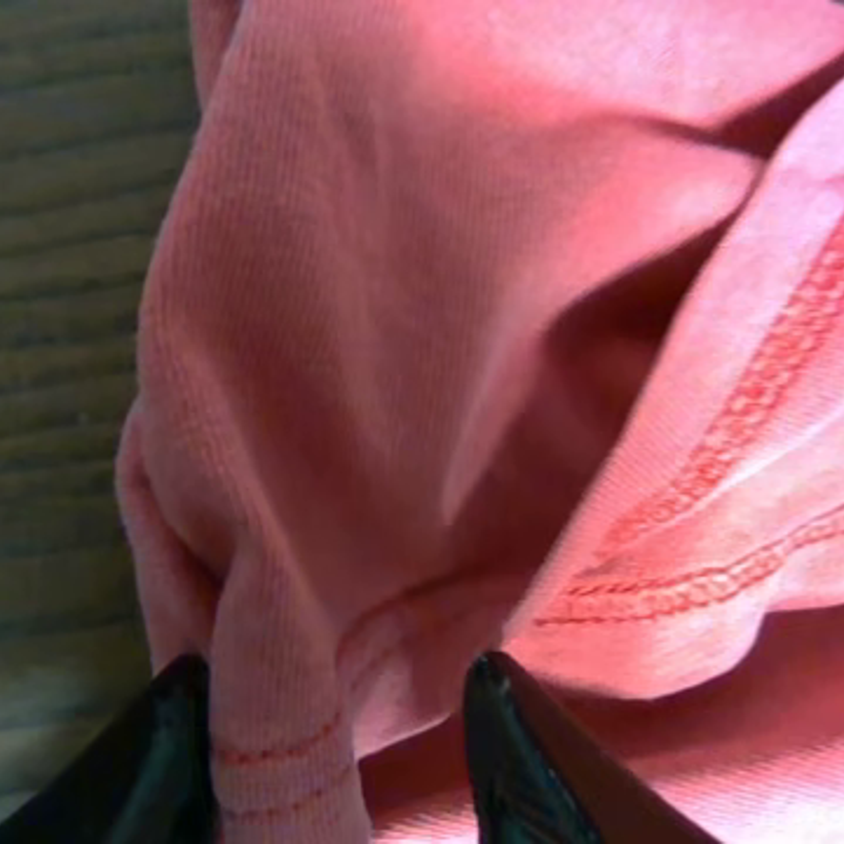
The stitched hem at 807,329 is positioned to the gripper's right.
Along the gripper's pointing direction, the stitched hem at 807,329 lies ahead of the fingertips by 0.7 inches.
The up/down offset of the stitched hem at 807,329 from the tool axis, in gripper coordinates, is 1.6 inches up.
